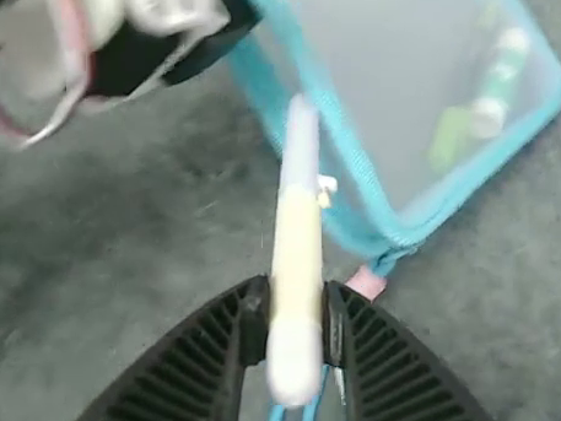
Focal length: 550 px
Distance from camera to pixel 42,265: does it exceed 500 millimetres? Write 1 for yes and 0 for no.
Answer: 0
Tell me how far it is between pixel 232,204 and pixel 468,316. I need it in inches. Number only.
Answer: 5.6
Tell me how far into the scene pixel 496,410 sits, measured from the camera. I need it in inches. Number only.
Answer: 11.2
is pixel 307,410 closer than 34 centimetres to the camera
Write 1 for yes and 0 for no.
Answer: 1
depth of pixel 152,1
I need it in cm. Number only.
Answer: 15.5
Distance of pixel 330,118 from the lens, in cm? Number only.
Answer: 23.2
